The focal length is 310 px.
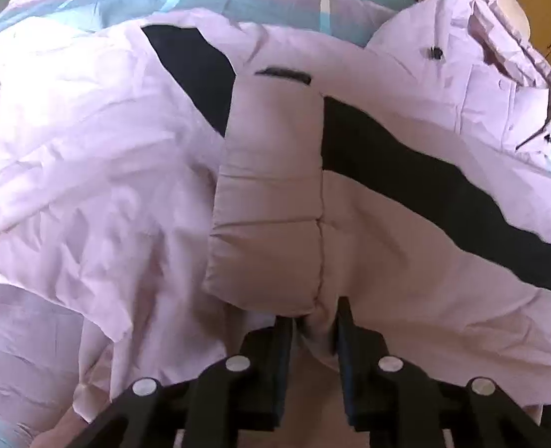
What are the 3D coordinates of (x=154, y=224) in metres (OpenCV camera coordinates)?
(-0.053, 0.000, 0.128)

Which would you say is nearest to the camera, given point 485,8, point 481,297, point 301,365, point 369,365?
point 369,365

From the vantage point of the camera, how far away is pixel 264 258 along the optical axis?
0.368 feet

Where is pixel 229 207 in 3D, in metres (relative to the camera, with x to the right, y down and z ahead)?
(-0.017, -0.006, 0.116)

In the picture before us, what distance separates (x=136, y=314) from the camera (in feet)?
0.349

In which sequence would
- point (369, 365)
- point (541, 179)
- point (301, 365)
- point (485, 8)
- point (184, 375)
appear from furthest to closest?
point (485, 8)
point (541, 179)
point (301, 365)
point (184, 375)
point (369, 365)

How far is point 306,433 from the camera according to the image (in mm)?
106

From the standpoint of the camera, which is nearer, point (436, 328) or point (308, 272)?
point (308, 272)

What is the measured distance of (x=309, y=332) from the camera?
11.3cm

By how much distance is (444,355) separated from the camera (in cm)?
12.9

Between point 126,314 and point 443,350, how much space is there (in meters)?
0.149

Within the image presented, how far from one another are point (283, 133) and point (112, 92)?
129 mm

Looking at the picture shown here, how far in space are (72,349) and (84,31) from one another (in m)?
0.305

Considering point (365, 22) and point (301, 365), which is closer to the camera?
point (301, 365)

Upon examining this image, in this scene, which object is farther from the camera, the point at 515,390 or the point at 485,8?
the point at 485,8

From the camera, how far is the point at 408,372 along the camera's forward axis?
69 mm

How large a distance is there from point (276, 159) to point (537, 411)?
232mm

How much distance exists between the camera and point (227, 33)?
0.207 metres

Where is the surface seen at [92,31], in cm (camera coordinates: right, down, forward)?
(-20.4, -20.3, 23.5)

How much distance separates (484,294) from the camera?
14.8cm

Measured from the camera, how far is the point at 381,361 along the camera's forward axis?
0.247 ft

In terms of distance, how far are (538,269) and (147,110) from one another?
0.949ft

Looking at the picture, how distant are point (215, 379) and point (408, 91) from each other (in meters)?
0.267
